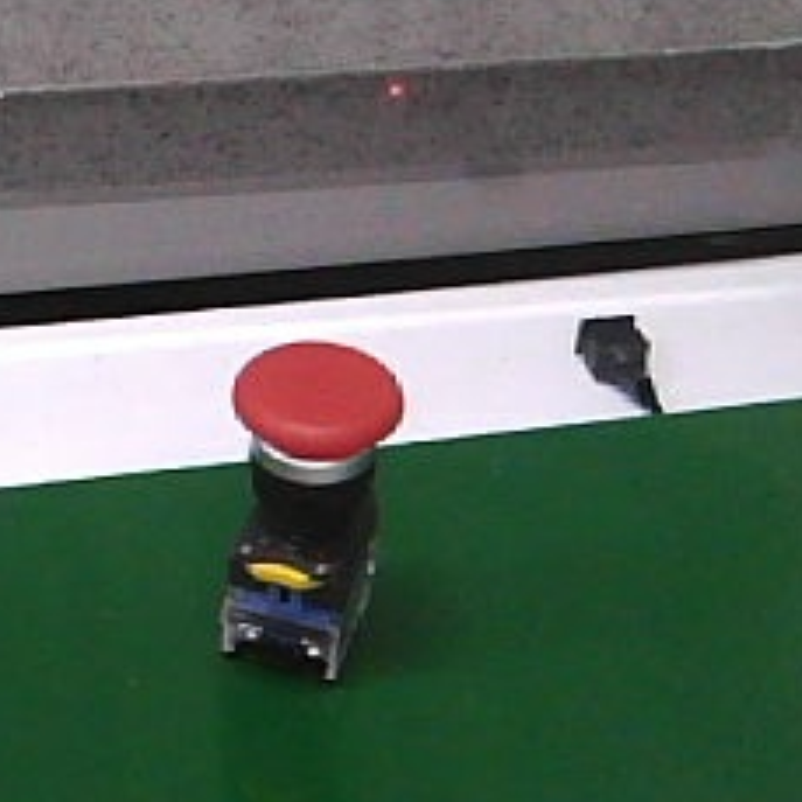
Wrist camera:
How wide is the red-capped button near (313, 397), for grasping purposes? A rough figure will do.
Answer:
4 centimetres
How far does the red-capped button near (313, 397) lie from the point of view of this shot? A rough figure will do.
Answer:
37 centimetres
